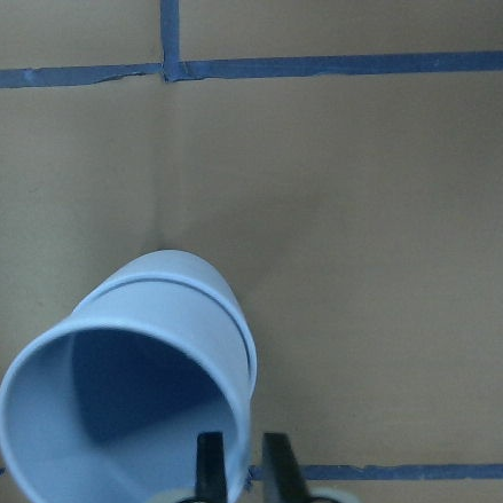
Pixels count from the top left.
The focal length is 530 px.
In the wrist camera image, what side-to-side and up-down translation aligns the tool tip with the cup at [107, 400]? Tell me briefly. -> Go 0.052 meters to the left and 0.001 meters up.
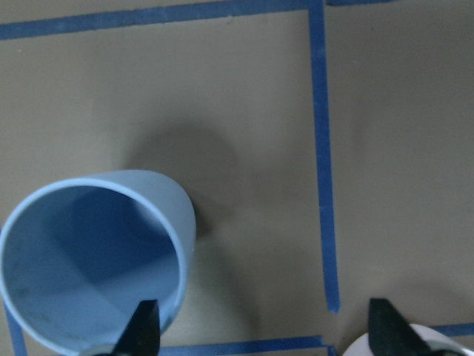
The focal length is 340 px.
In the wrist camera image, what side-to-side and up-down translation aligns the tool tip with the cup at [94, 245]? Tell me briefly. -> Go 0.100 meters to the left and 0.013 meters up.
